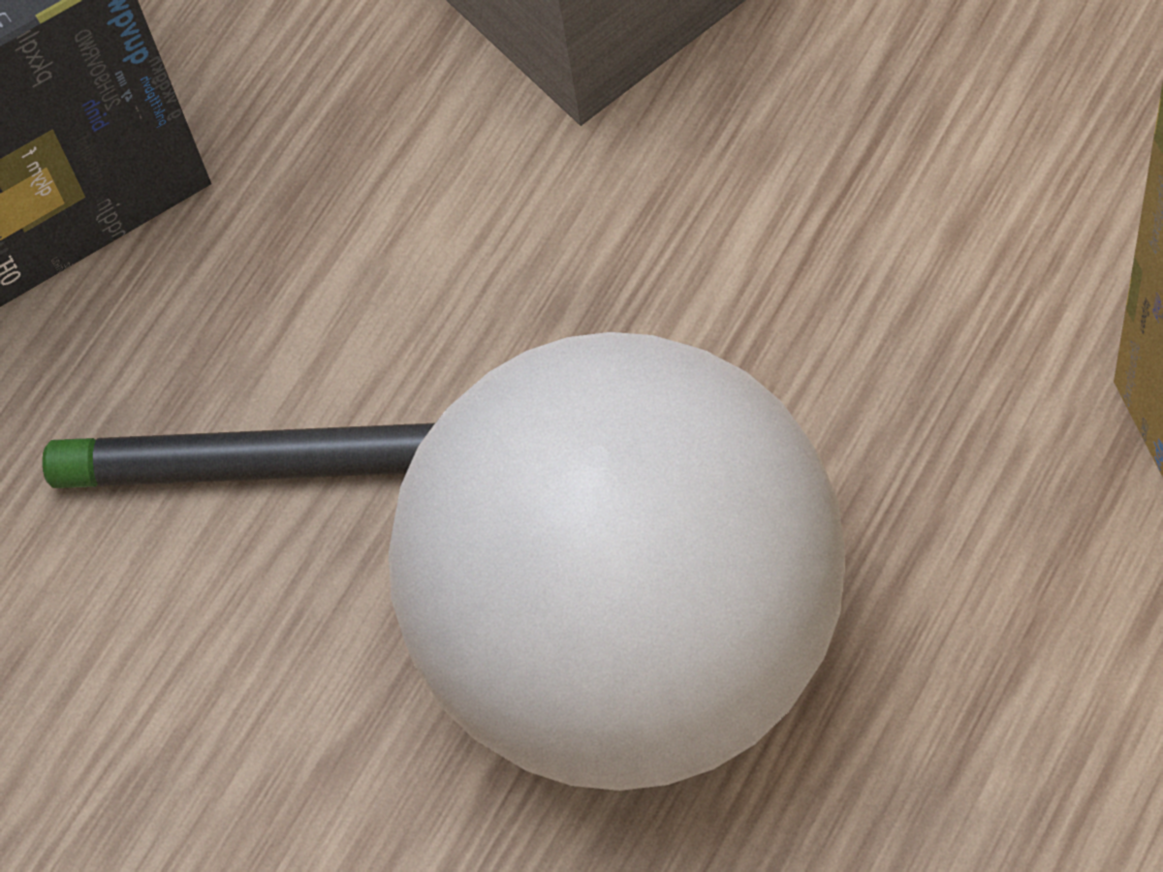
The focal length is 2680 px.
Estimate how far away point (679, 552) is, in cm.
38.8
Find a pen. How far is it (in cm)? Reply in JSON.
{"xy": [232, 455], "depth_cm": 47.0}
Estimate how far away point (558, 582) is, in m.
0.388
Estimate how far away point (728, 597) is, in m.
0.391
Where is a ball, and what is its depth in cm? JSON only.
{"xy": [616, 561], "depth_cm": 38.7}
